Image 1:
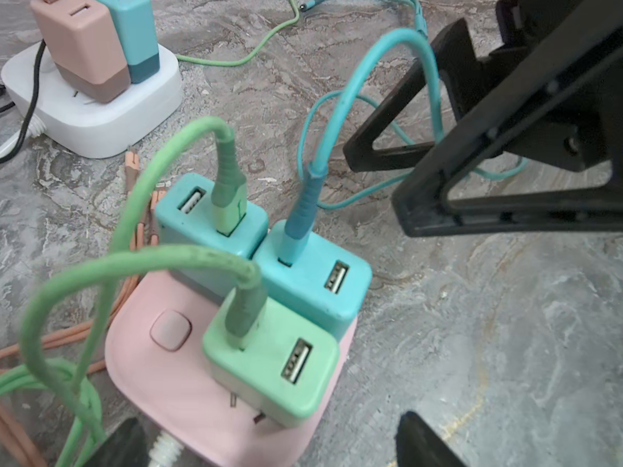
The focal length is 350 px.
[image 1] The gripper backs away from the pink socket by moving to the right.
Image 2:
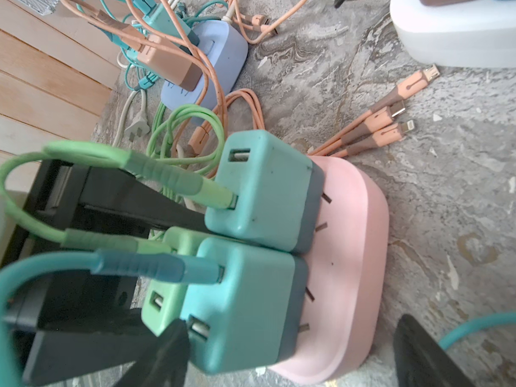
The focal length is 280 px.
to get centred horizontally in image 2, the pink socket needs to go left.
